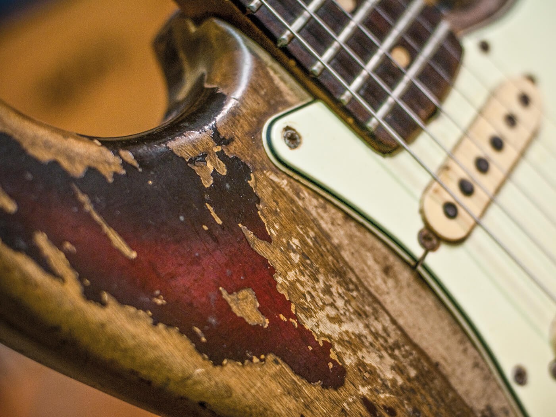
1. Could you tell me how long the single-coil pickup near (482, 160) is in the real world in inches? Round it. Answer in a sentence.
I'd put the single-coil pickup near (482, 160) at 3 in.
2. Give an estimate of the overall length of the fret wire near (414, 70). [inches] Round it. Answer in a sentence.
My estimate is 2 in.
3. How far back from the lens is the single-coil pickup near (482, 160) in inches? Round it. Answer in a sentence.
That's 9 in.
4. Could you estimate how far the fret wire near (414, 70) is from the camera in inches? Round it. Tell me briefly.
9 in, roughly.
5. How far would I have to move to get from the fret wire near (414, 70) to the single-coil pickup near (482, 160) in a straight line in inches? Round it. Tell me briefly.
2 in
